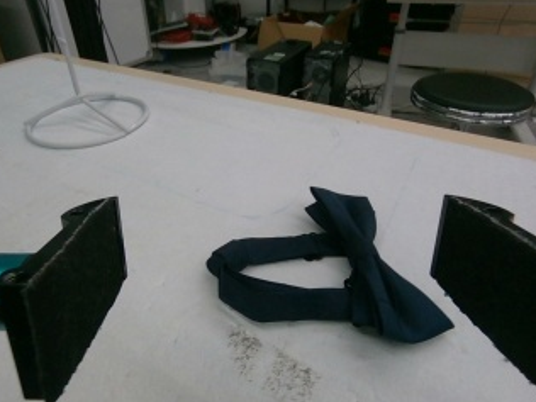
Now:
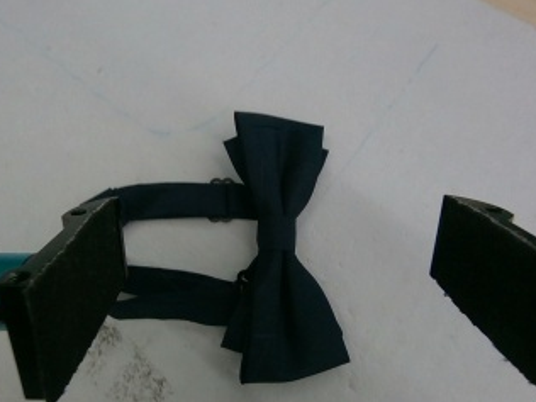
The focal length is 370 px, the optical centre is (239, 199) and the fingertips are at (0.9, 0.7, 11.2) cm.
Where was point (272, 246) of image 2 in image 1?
[365, 252]
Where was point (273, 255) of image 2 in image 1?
[368, 257]
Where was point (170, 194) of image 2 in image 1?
[270, 245]
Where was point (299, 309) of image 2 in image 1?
[401, 292]
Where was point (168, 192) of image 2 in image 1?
[268, 244]
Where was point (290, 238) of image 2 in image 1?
[374, 250]
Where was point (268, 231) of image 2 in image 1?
[358, 245]
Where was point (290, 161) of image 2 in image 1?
[356, 211]
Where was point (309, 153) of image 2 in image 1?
[365, 208]
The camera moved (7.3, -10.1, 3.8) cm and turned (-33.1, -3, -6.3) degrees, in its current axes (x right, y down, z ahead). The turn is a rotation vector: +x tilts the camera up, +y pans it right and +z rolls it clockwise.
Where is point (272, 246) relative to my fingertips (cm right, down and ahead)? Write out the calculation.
In image 1: (365, 252)
Lens distortion: small
With the camera's turn undone = (365, 252) rotated by (33.1, 3, 6.3) degrees = (404, 43)
Disparity in y = 43 - 246 = -203 px
Pixels from centre = 43 - 199 = -156 px
Depth = (focal length * move down - pixels from centre * move ahead) / disparity = (370 * (-10.1) - (-156) * 3.8) / (-203) = (-3737 - (-592.8)) / (-203) = -3144.2 / (-203) = 15.5 cm
Right of the camera = (x - centre x) * depth / focal length = (272 - 239) * 15.5 / 370 = 1.4 cm
Down from the camera = (y - centre y) * depth / focal length = (246 - 199) * 15.5 / 370 = 2.0 cm
Offset = (right, down, depth) - fingertips = (1.4, 2.0, 15.5) - (0.9, 0.7, 11.2) = (0.5, 1.3, 4.3) cm
Would closing now pinch that exact spot? no
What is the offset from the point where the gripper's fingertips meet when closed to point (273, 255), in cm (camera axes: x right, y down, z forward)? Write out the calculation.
In image 1: (368, 257)
Lens distortion: small
With the camera's turn undone = (368, 257) rotated by (33.1, 3, 6.3) degrees = (406, 49)
Disparity in y = 49 - 255 = -206 px
Pixels from centre = 49 - 199 = -150 px
Depth = (focal length * move down - pixels from centre * move ahead) / disparity = (370 * (-10.1) - (-150) * 3.8) / (-206) = (-3737 - (-570)) / (-206) = -3167 / (-206) = 15.4 cm
Right of the camera = (x - centre x) * depth / focal length = (273 - 239) * 15.4 / 370 = 1.4 cm
Down from the camera = (y - centre y) * depth / focal length = (255 - 199) * 15.4 / 370 = 2.3 cm
Offset = (right, down, depth) - fingertips = (1.4, 2.3, 15.4) - (0.9, 0.7, 11.2) = (0.5, 1.6, 4.2) cm
Would closing now pinch that exact spot? no
